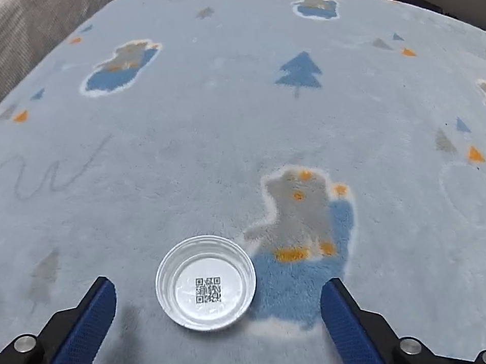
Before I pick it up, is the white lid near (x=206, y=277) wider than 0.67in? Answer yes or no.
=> yes
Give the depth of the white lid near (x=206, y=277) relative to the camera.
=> It's roughly 0.132m from the lens.
